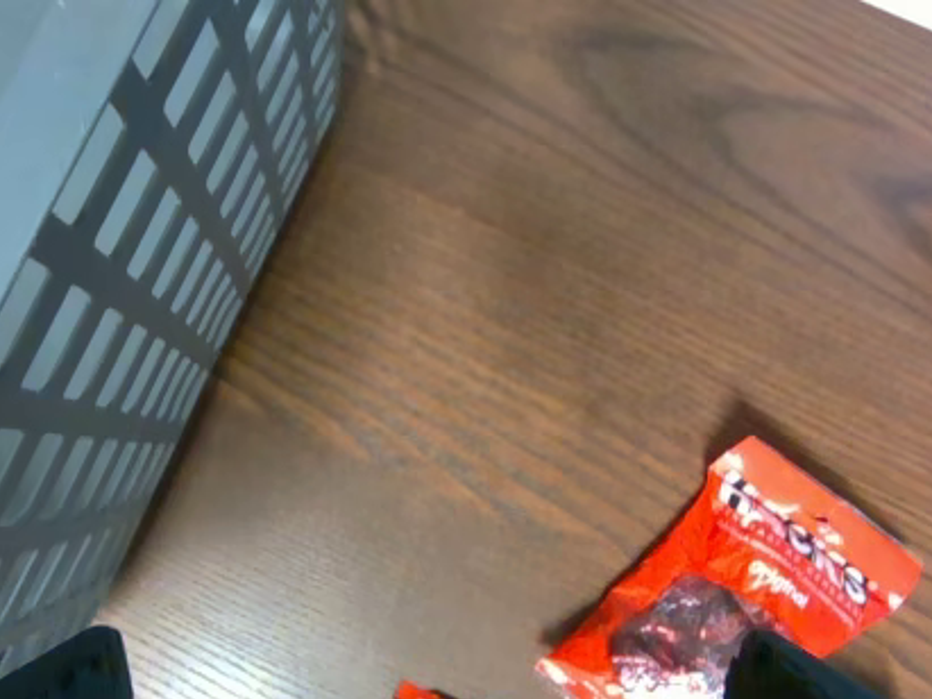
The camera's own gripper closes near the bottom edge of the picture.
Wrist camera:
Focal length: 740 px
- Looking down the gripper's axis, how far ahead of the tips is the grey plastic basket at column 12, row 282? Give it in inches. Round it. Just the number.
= 2
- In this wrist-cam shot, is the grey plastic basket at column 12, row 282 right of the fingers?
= No.
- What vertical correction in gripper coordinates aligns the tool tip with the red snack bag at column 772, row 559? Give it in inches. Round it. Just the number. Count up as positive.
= -6
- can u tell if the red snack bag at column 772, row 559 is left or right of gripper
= right
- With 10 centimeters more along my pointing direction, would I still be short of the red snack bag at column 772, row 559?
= Yes.
